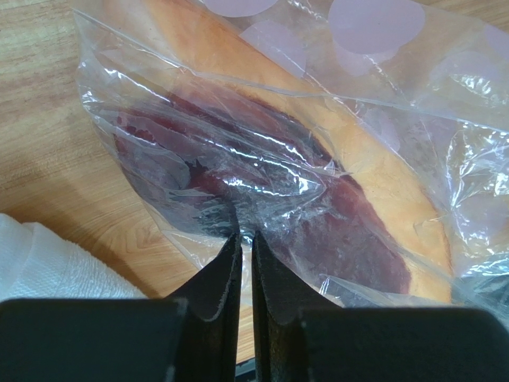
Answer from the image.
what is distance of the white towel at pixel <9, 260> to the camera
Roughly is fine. 123 mm
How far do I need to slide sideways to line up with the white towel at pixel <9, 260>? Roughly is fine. Left: 85 mm
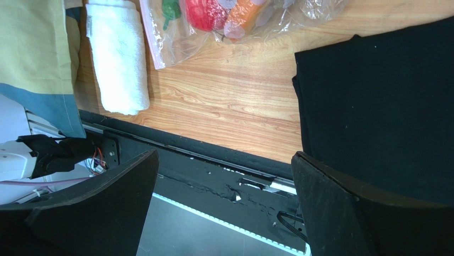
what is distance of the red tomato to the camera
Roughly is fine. 272 mm
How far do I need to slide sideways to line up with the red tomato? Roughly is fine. Left: 22 mm
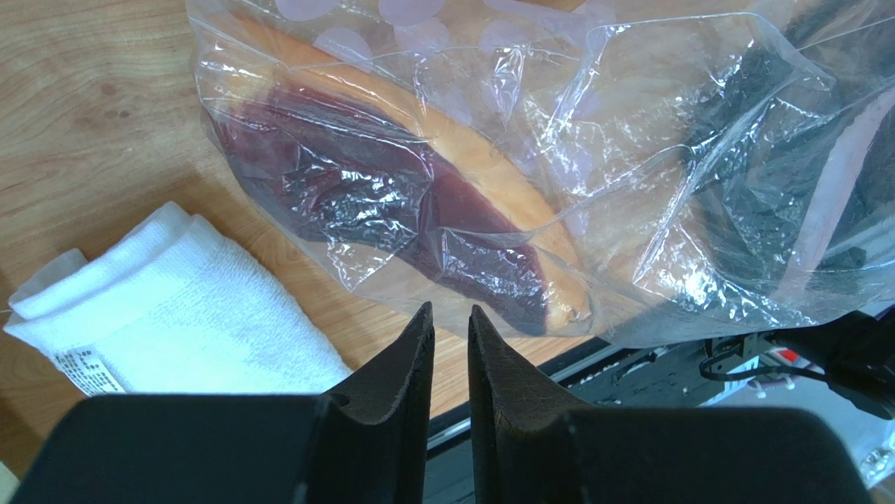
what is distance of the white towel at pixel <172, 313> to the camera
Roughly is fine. 186 mm
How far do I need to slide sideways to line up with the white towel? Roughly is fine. Left: 116 mm
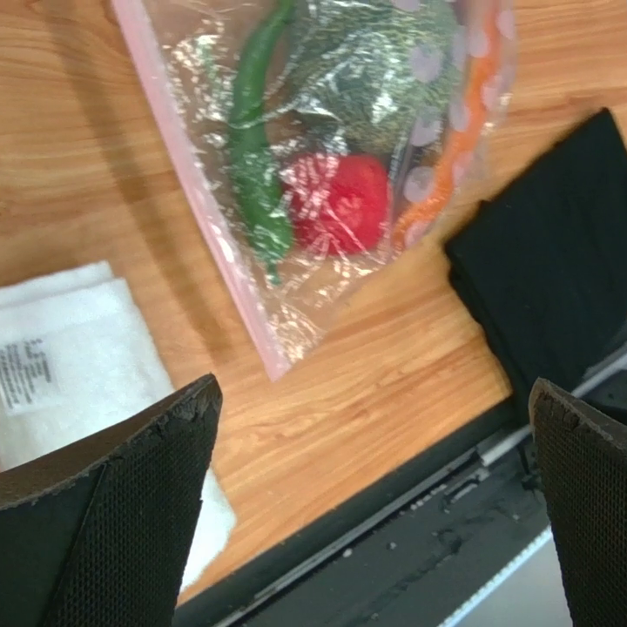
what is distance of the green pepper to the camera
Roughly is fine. 328 mm
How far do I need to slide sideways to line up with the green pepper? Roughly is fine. Left: 72 mm
